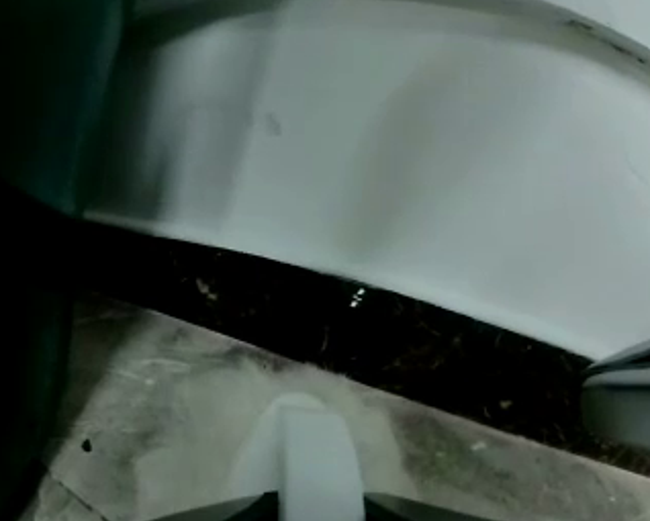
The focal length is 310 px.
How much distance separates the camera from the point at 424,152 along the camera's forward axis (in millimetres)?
236

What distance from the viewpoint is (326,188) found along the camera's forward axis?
26.4 cm

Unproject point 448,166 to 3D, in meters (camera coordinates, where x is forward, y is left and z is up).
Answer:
(0.233, -0.092, 0.074)

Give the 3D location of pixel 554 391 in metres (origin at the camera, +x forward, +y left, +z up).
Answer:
(0.218, -0.203, -0.101)

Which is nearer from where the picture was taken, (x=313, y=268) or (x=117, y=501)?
(x=117, y=501)

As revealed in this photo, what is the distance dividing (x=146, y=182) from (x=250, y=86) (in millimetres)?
154

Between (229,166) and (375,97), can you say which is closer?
(375,97)

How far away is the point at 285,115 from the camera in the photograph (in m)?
0.26

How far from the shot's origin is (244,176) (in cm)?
28.3

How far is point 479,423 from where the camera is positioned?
244 mm

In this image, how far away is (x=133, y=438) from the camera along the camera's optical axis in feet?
0.55

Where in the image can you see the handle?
[319, 517]

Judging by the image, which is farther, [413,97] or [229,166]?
[229,166]

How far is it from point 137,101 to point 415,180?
0.30 meters

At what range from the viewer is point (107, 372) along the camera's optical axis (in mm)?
220

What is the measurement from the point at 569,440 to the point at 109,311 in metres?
0.52

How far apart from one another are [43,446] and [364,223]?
0.973ft

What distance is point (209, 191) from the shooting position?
297mm
